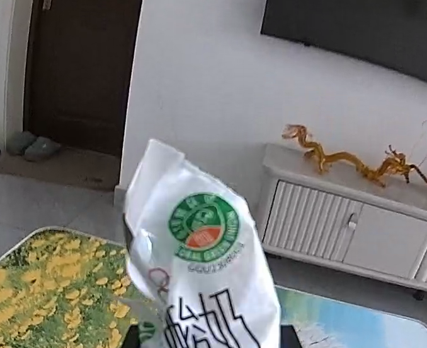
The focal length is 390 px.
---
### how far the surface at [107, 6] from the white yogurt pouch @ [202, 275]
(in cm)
~228.3 cm

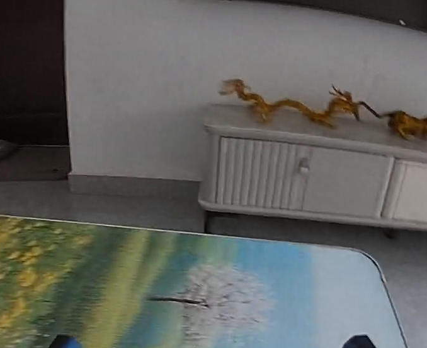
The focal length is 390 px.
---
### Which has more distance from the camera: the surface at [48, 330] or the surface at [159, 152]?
The more distant is the surface at [159, 152].

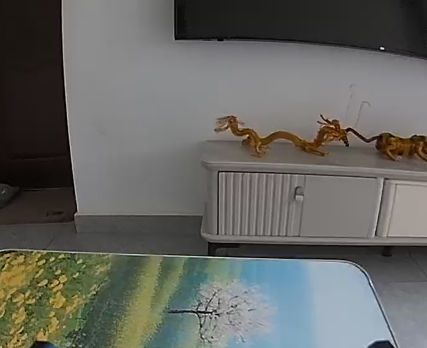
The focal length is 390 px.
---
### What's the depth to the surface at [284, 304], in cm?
I'd say 43.3 cm.

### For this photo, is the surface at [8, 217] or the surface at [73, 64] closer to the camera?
The surface at [73, 64], it seems.

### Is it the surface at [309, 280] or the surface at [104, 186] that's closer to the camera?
Should be the surface at [309, 280].

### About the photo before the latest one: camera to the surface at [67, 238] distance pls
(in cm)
Roughly 46.2 cm from the viewpoint.

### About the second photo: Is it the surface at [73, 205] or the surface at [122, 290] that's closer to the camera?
The nearer one is the surface at [122, 290].

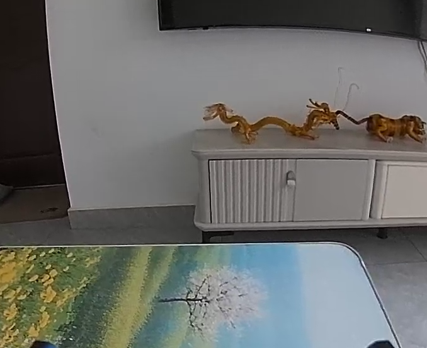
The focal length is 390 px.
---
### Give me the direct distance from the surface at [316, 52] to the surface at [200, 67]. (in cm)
Estimated: 45.1 cm.

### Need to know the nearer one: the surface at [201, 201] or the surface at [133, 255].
That's the surface at [133, 255].

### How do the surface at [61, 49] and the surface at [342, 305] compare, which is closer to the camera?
Should be the surface at [342, 305].

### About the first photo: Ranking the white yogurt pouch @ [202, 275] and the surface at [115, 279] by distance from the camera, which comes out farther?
The surface at [115, 279] is further.

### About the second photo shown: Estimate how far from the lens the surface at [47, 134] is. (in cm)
Looks like 219.1 cm.

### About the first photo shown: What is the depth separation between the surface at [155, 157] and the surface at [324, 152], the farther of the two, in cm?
132.2 cm.

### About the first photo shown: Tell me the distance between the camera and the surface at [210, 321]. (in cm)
That's 8.5 cm.

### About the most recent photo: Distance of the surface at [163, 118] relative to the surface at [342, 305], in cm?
Approximately 123.8 cm.

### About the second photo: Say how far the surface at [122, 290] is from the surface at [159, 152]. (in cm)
That's roughly 120.0 cm.

